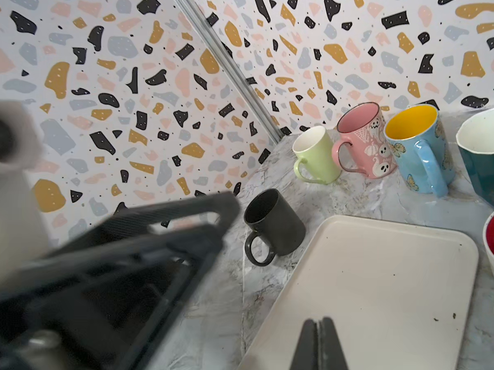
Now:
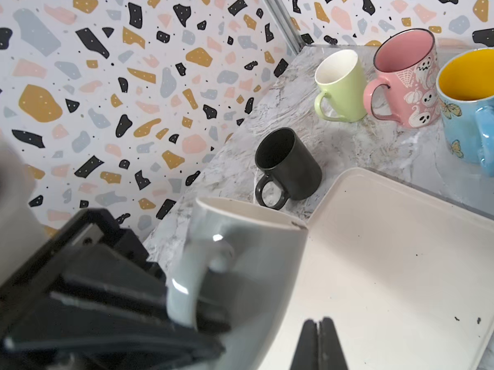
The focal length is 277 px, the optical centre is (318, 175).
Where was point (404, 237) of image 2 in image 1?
[381, 263]
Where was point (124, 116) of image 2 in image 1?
[122, 204]
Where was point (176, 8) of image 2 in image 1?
[176, 113]
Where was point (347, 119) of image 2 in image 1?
[323, 180]
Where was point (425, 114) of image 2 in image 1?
[385, 164]
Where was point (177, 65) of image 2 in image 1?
[174, 158]
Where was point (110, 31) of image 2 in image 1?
[118, 133]
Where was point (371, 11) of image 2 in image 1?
[334, 102]
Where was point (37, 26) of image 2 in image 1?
[58, 131]
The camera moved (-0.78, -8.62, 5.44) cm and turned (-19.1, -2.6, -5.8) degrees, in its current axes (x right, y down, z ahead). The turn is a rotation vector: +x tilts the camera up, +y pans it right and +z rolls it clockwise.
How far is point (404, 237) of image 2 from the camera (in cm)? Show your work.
Same point in image 1: (381, 263)
Lens distortion: small, but non-square pixels can throw off triangulation
Depth by eye ~ 37.2 cm
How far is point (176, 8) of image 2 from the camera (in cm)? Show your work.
Same point in image 1: (176, 113)
Lens distortion: small, but non-square pixels can throw off triangulation
Depth by eye ~ 63.5 cm
